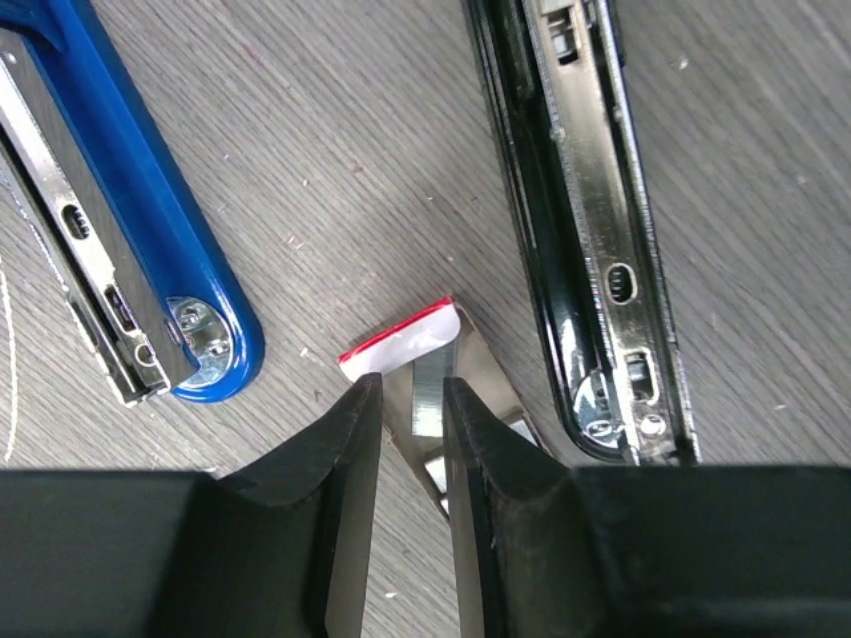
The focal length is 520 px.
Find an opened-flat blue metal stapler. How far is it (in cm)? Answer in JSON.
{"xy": [164, 315], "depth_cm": 13.8}
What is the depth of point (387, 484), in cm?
17.3
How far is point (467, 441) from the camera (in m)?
0.10
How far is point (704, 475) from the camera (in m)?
0.03
